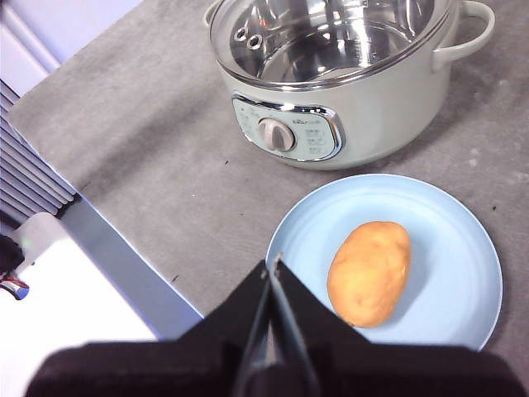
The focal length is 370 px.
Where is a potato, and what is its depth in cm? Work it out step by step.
Position in the image: (369, 274)
Edge pixels: (335, 255), (404, 287)
Apparent size = sqrt((404 - 335)**2 + (287 - 255)**2) = 76 px
Physical size ~ 6.0 cm
Depth = focal length * physical size / apparent size = 370 * 6.0 / 76 = 29.2 cm
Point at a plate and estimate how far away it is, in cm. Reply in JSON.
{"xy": [463, 249], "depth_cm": 33.6}
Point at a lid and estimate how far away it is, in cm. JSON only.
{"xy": [322, 37], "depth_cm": 46.3}
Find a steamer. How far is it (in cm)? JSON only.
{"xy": [388, 116], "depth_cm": 34.5}
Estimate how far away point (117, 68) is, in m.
0.668
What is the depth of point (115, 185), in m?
0.509
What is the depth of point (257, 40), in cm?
42.6
